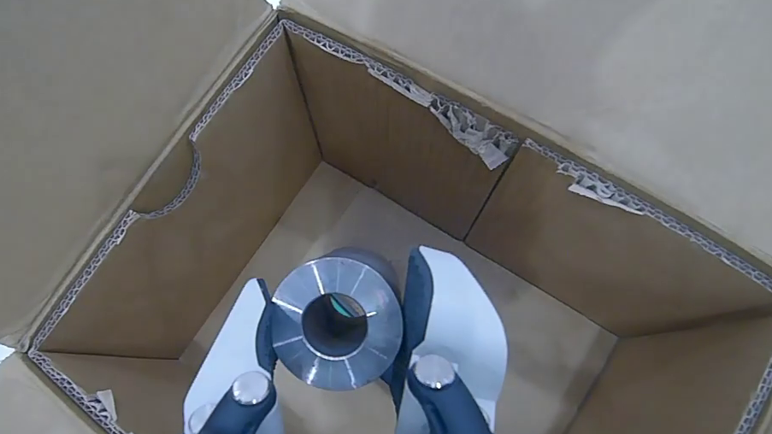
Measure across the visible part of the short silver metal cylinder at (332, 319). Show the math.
Physical span ≈ 3.5 cm
Edge pixels: (273, 319), (402, 319)
Span in the image = 402 - 273 = 129 px
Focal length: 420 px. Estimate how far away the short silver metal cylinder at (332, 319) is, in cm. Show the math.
Depth = focal length * physical span / span in the image = 420 * 3.5 / 129 = 11.4 cm
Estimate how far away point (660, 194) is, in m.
0.181
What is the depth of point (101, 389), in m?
0.222
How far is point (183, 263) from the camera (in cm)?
28.7
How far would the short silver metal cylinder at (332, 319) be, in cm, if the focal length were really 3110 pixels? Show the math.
Depth = focal length * physical span / span in the image = 3110 * 3.5 / 129 = 84.4 cm
